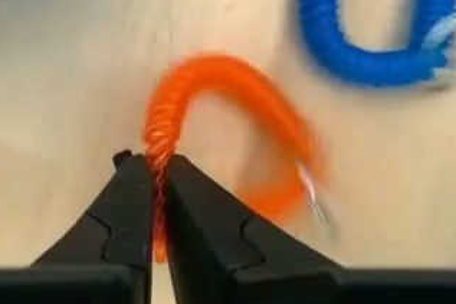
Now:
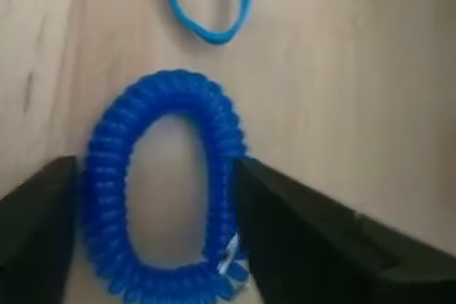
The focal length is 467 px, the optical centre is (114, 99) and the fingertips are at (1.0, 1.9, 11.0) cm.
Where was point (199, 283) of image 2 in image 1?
[402, 62]
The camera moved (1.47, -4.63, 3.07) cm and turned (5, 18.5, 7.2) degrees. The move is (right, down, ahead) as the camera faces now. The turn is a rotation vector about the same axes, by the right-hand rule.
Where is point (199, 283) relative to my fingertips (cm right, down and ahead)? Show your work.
In image 1: (402, 62)
Lens distortion: small
Corrected for the turn = (402, 62) rotated by (-5, -18.5, -7.2) degrees = (219, 83)
Shift in y = 83 - 283 = -200 px
Pixels from centre = 83 - 99 = -16 px
Depth = (focal length × move down - pixels from centre × move ahead) / shift = (467 × (-4.63) - (-16) × 3.07) / (-200) = (-2162.21 - (-49.12)) / (-200) = -2113.09 / (-200) = 10.6 cm
Right of the camera = (x - centre x) × depth / focal length = (199 - 114) × 10.6 / 467 = 1.9 cm
Down from the camera = (y - centre y) × depth / focal length = (283 - 99) × 10.6 / 467 = 4.2 cm
Offset = (right, down, depth) - fingertips = (1.9, 4.2, 10.6) - (1.0, 1.9, 11.0) = (0.9, 2.3, -0.4) cm
Would the fingertips close on that exact spot? no
